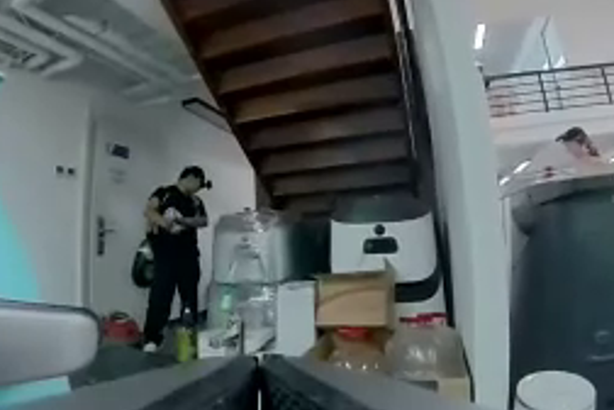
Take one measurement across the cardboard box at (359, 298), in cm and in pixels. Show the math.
Real size ≈ 31.5 cm
Edges: (317, 298), (393, 298)
Size in the image = 393 − 317 = 76 px
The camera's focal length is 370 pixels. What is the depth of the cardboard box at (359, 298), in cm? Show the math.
Depth = focal length × real size / size in the image = 370 × 31.5 / 76 = 153.4 cm
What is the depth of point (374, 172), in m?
2.811
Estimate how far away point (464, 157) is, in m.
0.977
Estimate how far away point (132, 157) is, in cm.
336.0
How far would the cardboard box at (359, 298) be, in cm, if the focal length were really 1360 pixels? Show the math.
Depth = focal length × real size / size in the image = 1360 × 31.5 / 76 = 563.7 cm
